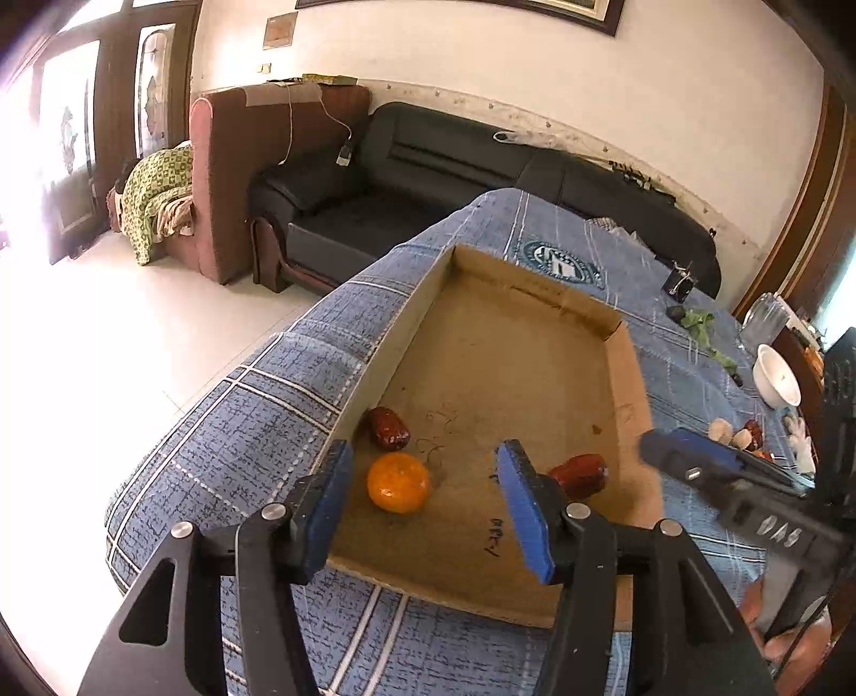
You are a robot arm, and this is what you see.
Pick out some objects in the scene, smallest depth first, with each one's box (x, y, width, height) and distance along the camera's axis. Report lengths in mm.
orange tangerine: [366, 452, 65, 62]; 156 mm
red date: [548, 453, 60, 48]; 179 mm
red date: [366, 406, 44, 45]; 187 mm
cardboard box: [330, 245, 332, 382]; 275 mm
green leafy vegetable: [680, 309, 57, 66]; 445 mm
brown fabric sofa: [163, 86, 207, 198]; 891 mm
black leather sofa: [248, 103, 473, 194]; 1147 mm

